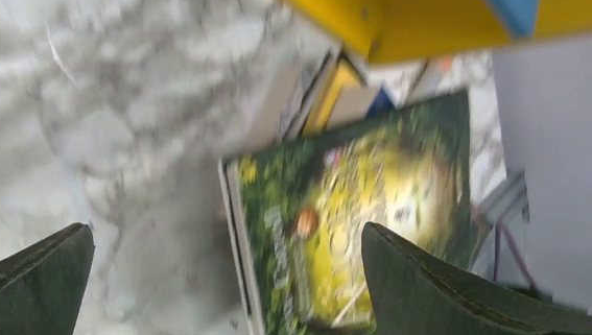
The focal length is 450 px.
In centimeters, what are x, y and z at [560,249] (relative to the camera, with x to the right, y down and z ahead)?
(39.6, 12.5, 72.0)

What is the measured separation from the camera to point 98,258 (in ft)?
0.842

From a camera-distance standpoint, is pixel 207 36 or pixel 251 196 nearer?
pixel 251 196

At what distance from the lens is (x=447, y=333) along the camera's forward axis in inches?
3.57

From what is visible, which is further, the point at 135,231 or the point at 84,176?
the point at 135,231

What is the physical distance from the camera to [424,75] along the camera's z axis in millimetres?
511

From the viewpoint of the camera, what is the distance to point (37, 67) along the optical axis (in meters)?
0.230

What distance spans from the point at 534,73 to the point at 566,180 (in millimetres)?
159

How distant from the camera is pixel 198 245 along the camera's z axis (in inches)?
12.15

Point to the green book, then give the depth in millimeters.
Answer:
(344,234), 271 millimeters

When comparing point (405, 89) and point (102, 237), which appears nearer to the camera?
point (102, 237)

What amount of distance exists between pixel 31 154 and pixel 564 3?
36.0 cm

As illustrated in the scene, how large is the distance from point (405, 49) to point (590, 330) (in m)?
0.376

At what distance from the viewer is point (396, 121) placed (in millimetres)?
293

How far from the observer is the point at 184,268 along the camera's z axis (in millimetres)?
300

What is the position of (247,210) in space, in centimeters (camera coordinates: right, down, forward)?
(-2.4, 2.1, 21.8)

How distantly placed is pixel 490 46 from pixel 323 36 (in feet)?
0.431

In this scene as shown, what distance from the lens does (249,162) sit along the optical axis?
8.48 inches
